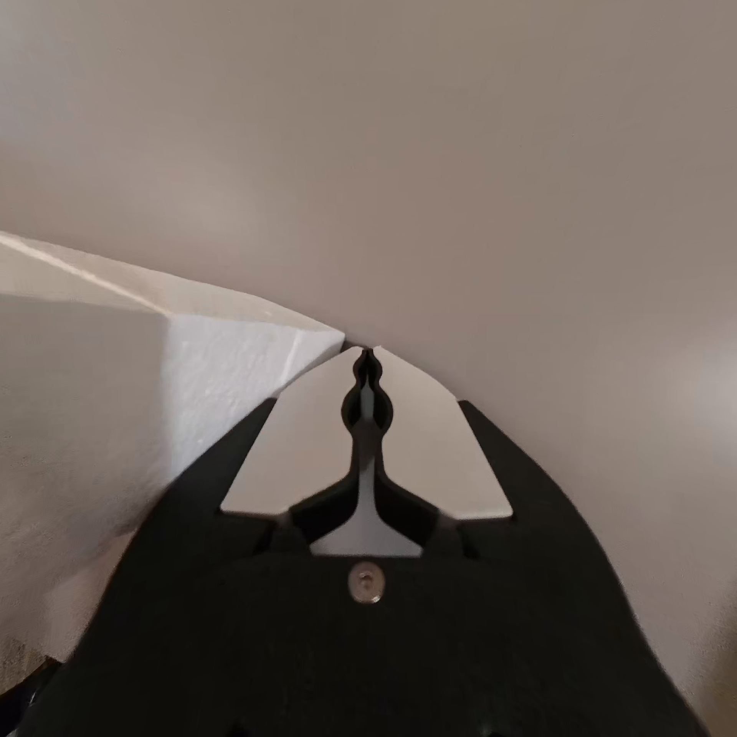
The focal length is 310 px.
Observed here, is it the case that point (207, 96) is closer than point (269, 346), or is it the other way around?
point (269, 346)

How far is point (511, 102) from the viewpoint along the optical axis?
0.129 metres

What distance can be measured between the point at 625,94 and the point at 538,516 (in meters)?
0.163

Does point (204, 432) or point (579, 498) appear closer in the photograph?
point (204, 432)

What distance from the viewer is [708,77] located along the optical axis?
0.382ft

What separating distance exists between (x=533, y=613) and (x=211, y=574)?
5.1 centimetres

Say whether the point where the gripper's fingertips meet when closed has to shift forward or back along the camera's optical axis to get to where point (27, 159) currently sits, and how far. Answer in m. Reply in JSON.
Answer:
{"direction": "forward", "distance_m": 0.027}

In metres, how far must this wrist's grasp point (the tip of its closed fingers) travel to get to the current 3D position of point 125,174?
0.161

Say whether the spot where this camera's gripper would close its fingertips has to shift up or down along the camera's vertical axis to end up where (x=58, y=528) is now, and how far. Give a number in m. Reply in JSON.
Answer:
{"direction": "down", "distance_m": 0.038}

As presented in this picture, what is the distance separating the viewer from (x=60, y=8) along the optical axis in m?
0.161

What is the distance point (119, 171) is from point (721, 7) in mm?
268

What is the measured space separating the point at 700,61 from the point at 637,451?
0.500 ft

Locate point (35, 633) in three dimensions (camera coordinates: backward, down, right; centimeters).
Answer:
(-20.4, 17.5, -22.0)

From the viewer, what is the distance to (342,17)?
0.451 ft

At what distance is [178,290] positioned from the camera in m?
0.081

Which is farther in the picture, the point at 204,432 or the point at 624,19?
the point at 624,19

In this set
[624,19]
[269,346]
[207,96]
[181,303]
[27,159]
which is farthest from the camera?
[27,159]

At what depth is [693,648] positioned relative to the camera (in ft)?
0.441

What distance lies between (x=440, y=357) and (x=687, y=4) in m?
0.159

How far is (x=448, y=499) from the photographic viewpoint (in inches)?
2.68

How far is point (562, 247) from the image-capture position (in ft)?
0.428

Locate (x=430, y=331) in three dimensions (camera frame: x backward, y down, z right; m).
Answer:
(-0.143, -0.017, 0.029)

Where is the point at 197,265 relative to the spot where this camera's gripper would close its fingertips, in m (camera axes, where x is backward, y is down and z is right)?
(-0.015, -0.046, -0.089)

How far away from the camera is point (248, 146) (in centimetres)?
15.0

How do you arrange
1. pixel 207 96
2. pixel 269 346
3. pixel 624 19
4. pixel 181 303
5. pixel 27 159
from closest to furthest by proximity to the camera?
pixel 181 303, pixel 269 346, pixel 624 19, pixel 207 96, pixel 27 159

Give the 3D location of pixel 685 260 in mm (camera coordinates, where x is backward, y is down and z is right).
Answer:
(-123, -43, 126)

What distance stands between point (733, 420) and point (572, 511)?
0.120 metres
